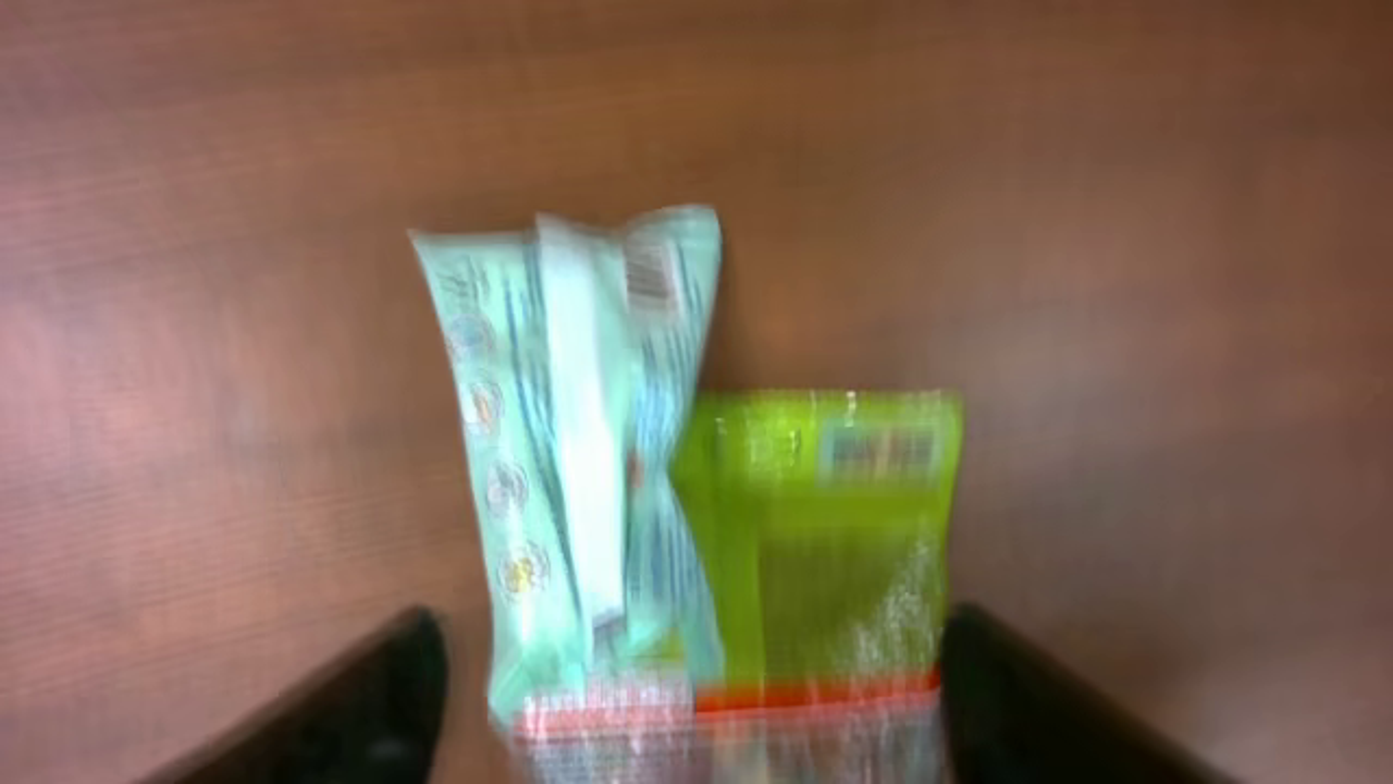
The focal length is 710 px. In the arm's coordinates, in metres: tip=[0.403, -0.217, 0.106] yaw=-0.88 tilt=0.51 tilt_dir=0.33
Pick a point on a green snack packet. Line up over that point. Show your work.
Green snack packet: pixel (815, 471)
Where the gripper would land: (618, 513)
Error right in the image ≈ 0.061 m
Error up in the image ≈ 0.011 m
Image right, in the arm's axes = (cos(yaw), sin(yaw)) = (cos(-0.88), sin(-0.88)) = (0.637, -0.771)
Image up, in the arm's axes = (-sin(yaw), cos(yaw)) = (0.771, 0.637)
Move = error right · image right + error up · image up = 0.061 · (0.637, -0.771) + 0.011 · (0.771, 0.637) = (0.047, -0.040) m
Goal = tip + move = (0.403, -0.217) + (0.047, -0.040) = (0.450, -0.257) m
Distance to move = √(0.047² + (-0.040)²) = 0.062 m
Lined up already (within 0.02 m)? 0.062 ≥ 0.02, so no
